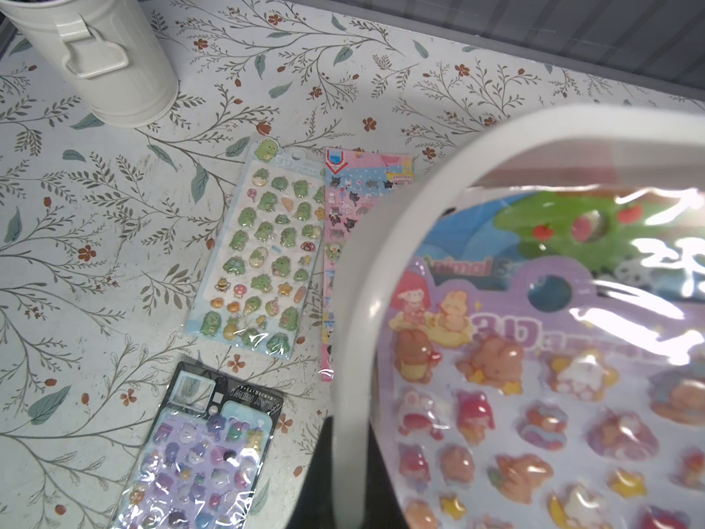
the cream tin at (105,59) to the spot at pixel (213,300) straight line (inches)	8.0
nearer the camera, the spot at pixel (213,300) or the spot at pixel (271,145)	spot at pixel (213,300)
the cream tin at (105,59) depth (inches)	9.1
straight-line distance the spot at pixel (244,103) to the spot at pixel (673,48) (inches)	21.7
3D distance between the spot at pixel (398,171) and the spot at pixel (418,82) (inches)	4.7
